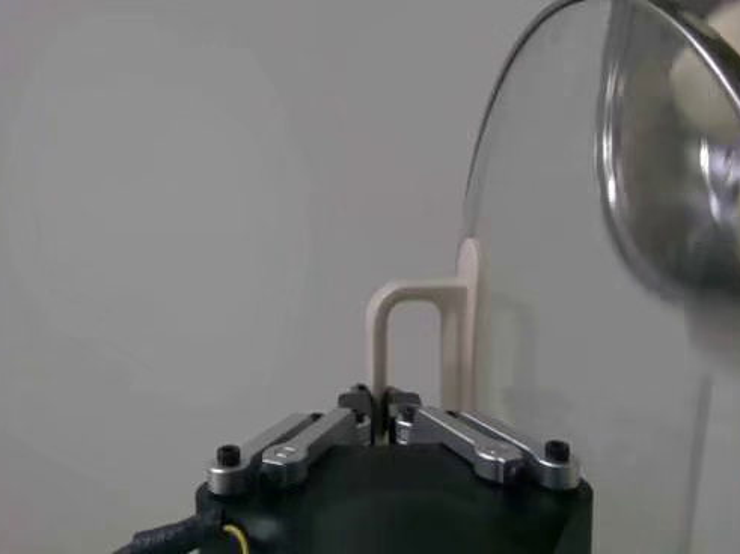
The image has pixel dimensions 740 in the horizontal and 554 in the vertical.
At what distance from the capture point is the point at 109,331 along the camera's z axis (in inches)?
21.79

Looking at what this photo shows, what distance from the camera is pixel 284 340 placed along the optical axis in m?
0.551

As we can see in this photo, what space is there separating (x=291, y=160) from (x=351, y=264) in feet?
0.431

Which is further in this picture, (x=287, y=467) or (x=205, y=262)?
(x=205, y=262)

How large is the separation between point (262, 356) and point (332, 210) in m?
0.181

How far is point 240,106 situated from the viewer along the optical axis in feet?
1.769

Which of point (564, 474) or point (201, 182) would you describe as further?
point (201, 182)

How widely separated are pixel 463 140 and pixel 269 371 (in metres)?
0.332

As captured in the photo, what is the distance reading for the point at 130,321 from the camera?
1.815 ft

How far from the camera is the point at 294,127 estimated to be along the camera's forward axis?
21.18 inches

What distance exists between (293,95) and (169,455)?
43.2 cm

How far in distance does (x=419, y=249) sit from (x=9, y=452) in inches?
21.02

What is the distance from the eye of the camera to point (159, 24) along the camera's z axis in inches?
21.08

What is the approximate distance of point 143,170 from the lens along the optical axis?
1.788ft

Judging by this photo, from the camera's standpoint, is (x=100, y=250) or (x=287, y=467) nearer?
(x=287, y=467)

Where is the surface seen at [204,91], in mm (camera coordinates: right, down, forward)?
(-183, -205, 539)

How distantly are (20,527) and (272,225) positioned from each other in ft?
1.544

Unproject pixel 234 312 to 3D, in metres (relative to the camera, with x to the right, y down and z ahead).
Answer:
(-0.153, 0.040, 0.552)

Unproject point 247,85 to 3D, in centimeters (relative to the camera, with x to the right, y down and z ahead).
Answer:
(-13.4, -21.0, 53.7)

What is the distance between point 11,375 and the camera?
55.4 cm

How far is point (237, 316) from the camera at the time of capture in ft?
1.810
